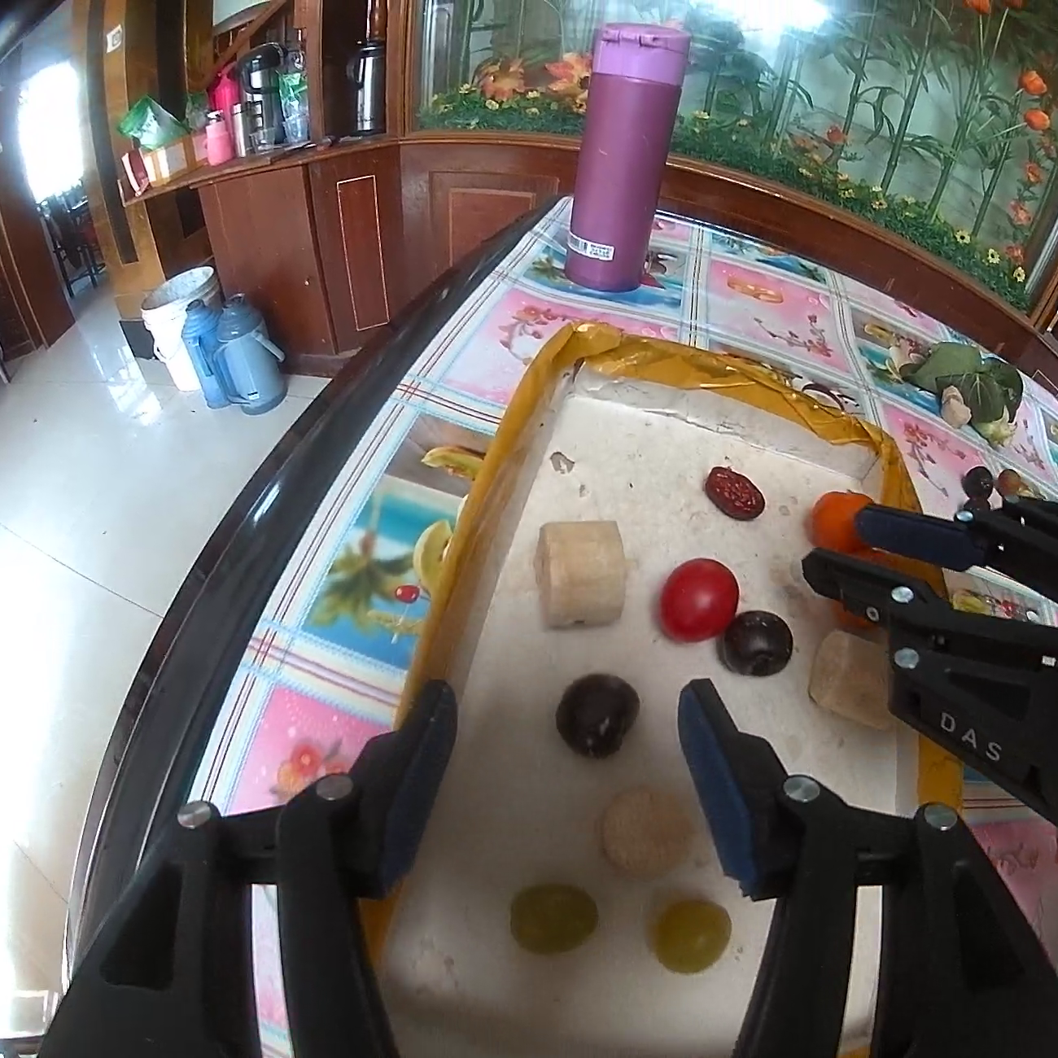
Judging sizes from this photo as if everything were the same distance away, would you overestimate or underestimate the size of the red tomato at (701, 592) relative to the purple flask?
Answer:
overestimate
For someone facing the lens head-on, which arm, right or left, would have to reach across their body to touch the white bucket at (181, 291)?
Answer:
left
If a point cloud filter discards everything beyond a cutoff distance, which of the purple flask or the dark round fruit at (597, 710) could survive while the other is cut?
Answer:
the dark round fruit
